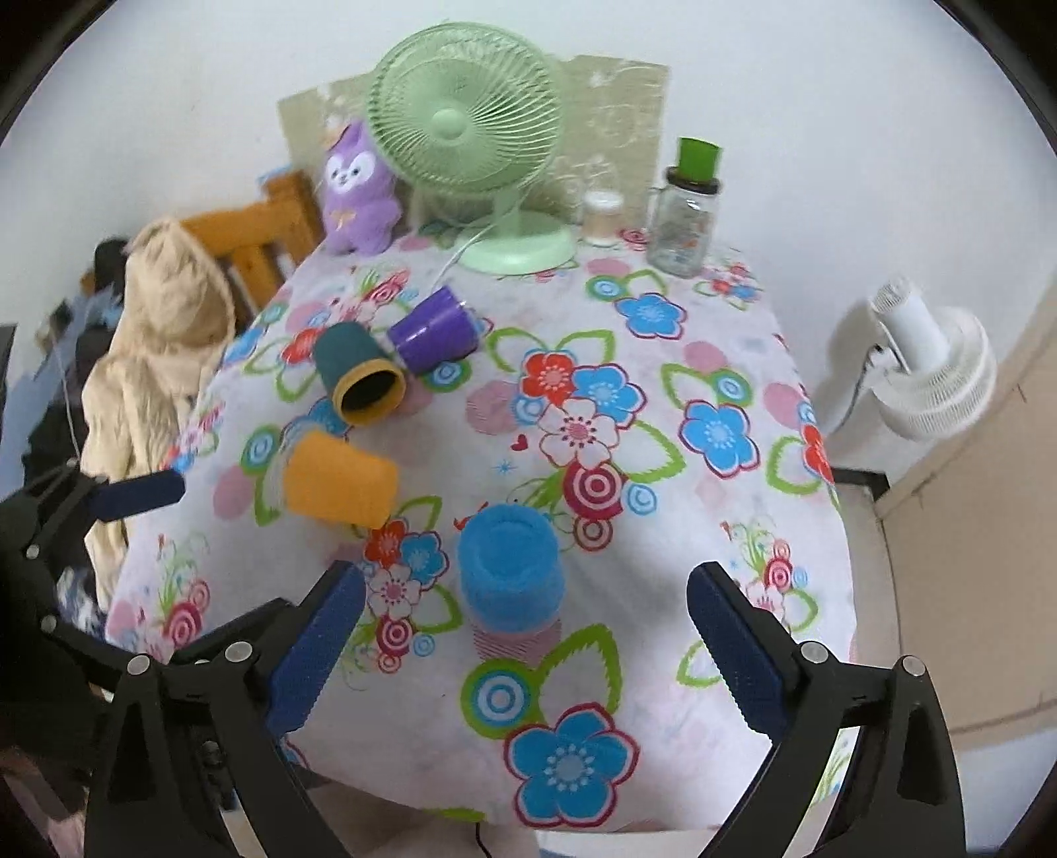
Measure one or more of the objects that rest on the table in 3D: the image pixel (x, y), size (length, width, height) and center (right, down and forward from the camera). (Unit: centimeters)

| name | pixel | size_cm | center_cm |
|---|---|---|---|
| blue cup | [512, 582] | [6.1, 5.3, 7.9] | [-1.0, 9.1, 23.3] |
| orange cup | [326, 478] | [7.5, 5.7, 6.5] | [-13.4, 4.8, 27.8] |

